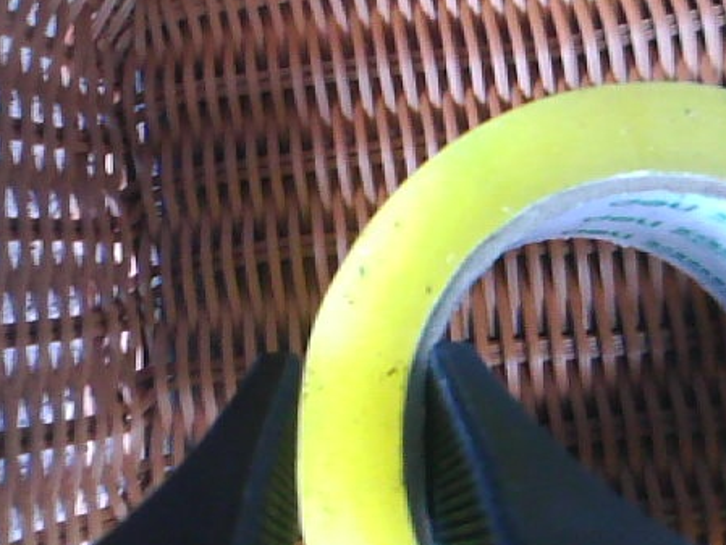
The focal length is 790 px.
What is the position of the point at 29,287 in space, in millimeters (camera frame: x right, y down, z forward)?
(-72, 3, 175)

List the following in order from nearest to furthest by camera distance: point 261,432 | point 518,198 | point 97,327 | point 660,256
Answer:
point 261,432, point 518,198, point 660,256, point 97,327

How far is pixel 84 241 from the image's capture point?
0.621 ft

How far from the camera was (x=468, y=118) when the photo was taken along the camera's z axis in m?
0.192

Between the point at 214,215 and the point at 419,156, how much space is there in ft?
0.173

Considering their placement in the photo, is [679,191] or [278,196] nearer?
[679,191]

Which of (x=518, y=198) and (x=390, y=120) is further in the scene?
(x=390, y=120)

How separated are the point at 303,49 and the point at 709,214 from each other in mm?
113

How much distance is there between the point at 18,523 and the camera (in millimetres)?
169

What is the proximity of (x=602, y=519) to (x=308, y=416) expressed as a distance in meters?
0.045

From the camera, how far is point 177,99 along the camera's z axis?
0.649 ft

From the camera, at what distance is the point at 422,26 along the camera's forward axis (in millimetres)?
190

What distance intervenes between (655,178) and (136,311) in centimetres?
13.1

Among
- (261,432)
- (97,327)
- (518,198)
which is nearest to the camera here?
(261,432)

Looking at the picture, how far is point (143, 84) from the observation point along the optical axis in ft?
0.658

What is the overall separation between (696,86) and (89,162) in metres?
0.140

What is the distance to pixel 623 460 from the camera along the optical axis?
181mm

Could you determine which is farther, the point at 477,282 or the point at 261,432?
the point at 477,282

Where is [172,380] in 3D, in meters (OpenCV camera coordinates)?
(-0.046, 0.026, 0.196)

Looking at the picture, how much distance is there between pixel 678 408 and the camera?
17.8 centimetres

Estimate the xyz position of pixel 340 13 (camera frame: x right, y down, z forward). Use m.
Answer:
(-0.006, -0.064, 0.194)

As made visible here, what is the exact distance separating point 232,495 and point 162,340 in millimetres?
124

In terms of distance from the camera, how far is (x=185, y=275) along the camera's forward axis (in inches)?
7.65
